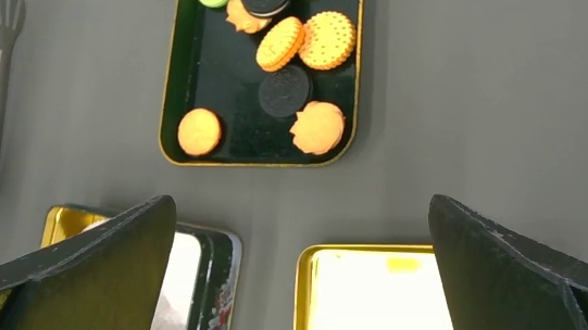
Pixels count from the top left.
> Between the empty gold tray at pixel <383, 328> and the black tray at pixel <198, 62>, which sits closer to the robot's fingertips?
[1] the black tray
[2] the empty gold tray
2
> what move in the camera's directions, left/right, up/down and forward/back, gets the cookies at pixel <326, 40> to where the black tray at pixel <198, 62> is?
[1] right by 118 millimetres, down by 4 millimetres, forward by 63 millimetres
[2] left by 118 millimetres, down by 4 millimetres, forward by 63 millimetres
2
